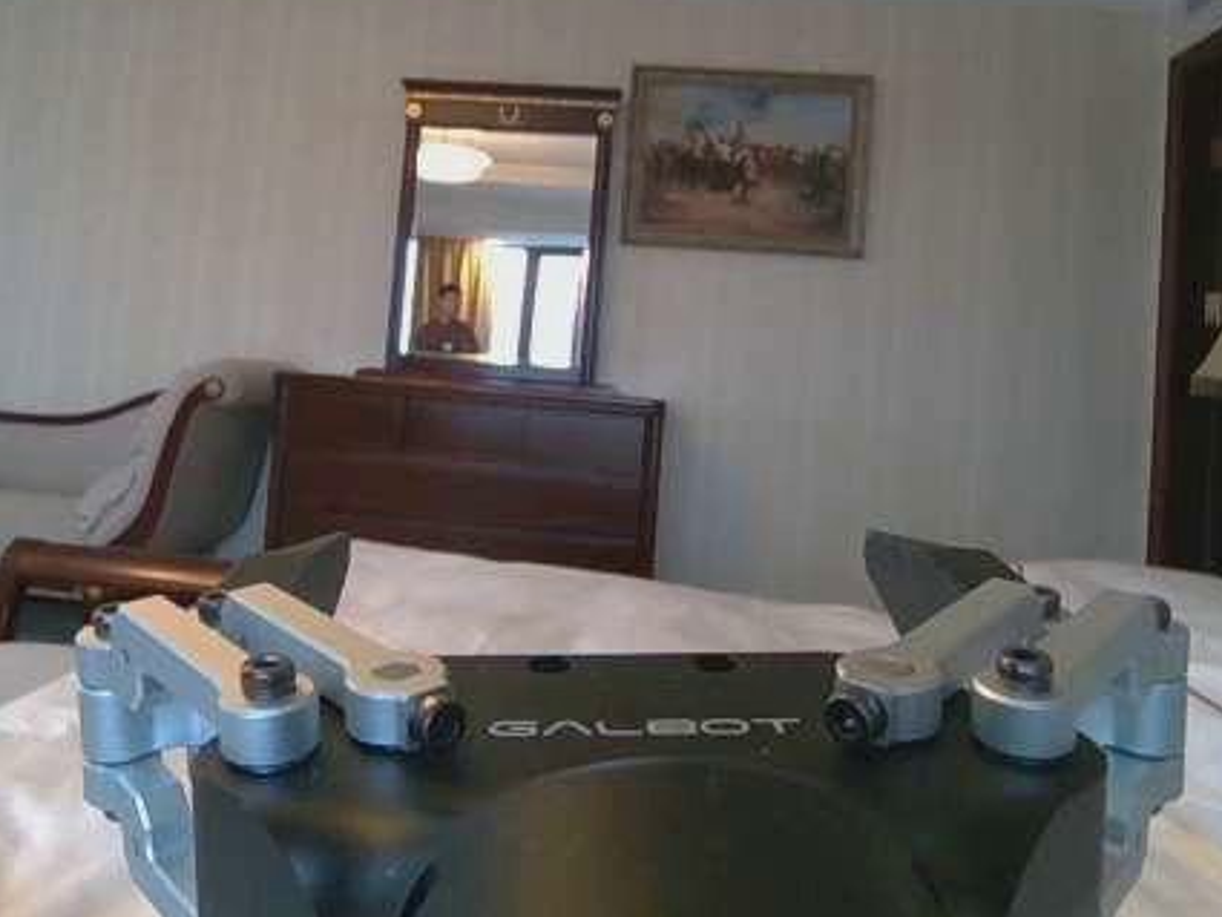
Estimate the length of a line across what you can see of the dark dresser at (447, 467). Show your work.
Physical size: about 108.0 cm
Edge pixels: (275, 453), (656, 485)
Size in the image = sqrt((656 - 275)^2 + (485 - 453)^2) = 382 px
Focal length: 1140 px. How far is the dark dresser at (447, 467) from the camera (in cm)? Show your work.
Depth = focal length * physical size / size in the image = 1140 * 108.0 / 382 = 322.3 cm
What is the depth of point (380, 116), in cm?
373.9
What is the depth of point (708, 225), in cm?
362.1
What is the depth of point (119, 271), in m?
3.770
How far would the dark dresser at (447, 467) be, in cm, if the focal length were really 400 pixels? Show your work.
Depth = focal length * physical size / size in the image = 400 * 108.0 / 382 = 113.1 cm
